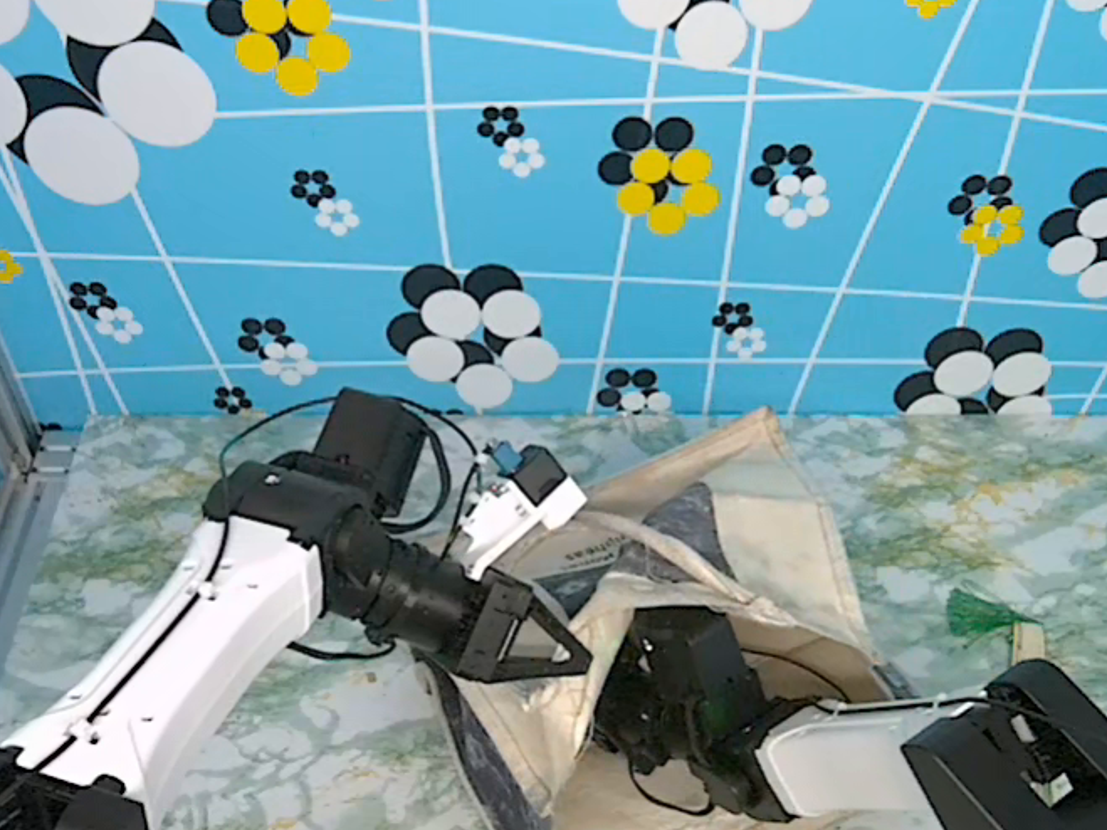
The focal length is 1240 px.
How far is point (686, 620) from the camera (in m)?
0.840
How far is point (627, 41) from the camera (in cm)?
95.8
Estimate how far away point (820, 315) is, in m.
1.164
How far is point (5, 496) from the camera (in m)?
1.251
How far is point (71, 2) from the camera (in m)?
0.933
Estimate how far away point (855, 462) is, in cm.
121.2
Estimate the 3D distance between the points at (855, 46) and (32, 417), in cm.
85.2
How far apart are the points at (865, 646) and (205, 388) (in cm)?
71.2
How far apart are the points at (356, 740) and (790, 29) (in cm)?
65.8
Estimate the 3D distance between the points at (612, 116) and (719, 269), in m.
0.190
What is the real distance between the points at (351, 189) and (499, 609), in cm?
50.1
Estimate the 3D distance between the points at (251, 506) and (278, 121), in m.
0.502
